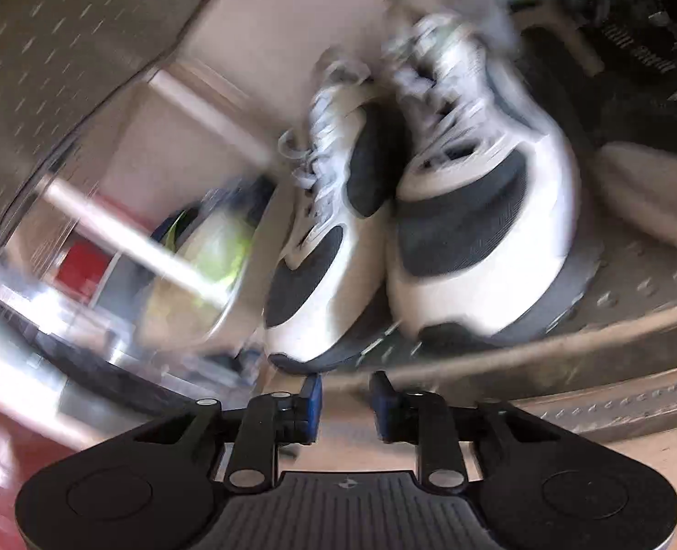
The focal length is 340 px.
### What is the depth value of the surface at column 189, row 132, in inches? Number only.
16

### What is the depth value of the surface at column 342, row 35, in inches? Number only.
12

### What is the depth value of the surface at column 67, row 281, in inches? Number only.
19

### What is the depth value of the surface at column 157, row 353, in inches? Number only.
20

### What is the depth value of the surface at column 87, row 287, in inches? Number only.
20

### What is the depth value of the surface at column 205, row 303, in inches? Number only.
13

